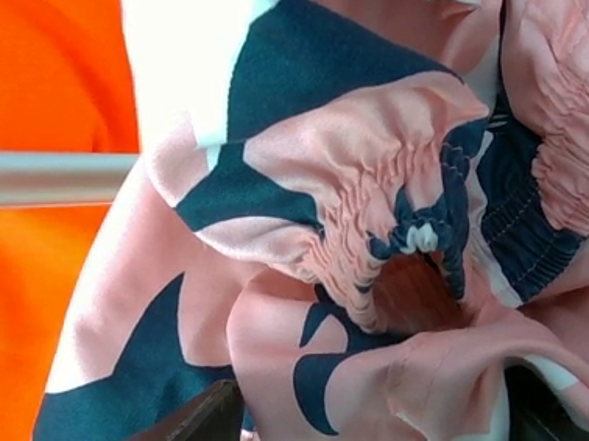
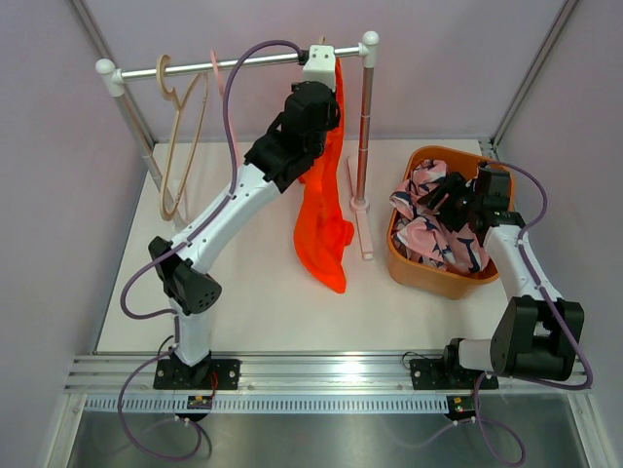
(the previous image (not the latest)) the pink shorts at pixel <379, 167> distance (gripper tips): 2.4in
